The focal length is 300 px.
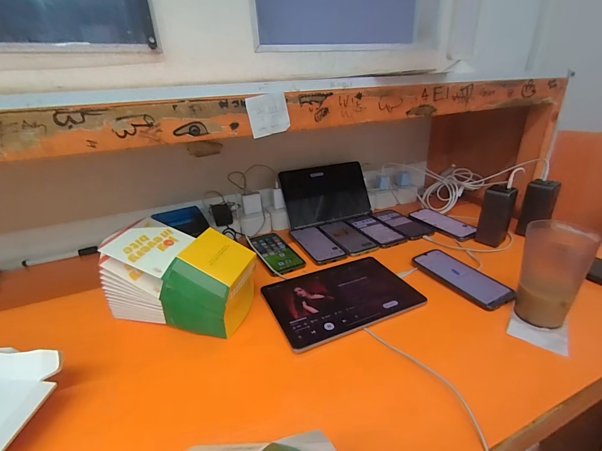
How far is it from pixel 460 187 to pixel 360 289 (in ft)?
1.61

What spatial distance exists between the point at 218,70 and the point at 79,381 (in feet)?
2.12

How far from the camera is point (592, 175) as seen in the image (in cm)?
131.8

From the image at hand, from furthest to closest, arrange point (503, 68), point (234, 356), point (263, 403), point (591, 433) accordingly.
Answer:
1. point (503, 68)
2. point (591, 433)
3. point (234, 356)
4. point (263, 403)

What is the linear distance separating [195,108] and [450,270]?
20.47 inches

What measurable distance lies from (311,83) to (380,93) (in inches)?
4.96

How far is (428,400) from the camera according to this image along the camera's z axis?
36.0 centimetres

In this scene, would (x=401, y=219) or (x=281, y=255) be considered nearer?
(x=281, y=255)

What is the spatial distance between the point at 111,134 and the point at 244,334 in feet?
1.09

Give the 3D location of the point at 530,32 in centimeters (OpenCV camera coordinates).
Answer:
(75.5, -63.7, 99.1)

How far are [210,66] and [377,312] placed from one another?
2.078 ft

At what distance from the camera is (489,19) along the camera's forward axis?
1.10m

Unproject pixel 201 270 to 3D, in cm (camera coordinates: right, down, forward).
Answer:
(-14.0, 6.3, 42.4)

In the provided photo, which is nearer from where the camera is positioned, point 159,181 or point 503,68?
point 159,181

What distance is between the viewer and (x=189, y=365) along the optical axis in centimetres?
42.9

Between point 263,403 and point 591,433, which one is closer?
point 263,403

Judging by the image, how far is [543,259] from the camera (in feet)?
1.42

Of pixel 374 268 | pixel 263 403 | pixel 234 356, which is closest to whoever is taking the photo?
pixel 263 403

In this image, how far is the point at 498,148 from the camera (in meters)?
0.81

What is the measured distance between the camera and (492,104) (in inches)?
23.54

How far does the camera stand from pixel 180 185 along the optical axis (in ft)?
2.65

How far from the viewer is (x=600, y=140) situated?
1254 millimetres

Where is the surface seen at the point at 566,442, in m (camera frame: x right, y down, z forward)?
(0.696, 0.569, 0.789)
